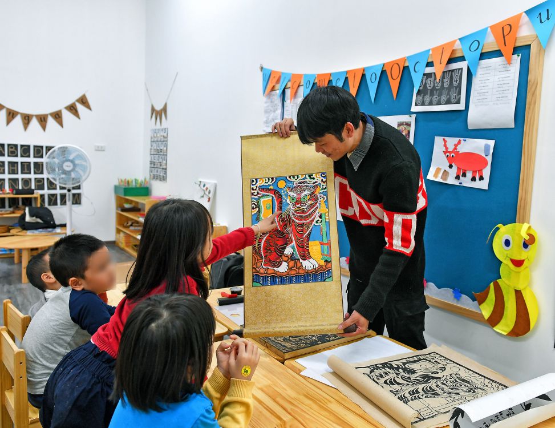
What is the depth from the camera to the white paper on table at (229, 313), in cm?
217.8
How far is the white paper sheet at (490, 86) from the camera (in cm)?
198.3
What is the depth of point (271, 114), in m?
3.715
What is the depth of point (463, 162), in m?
2.133
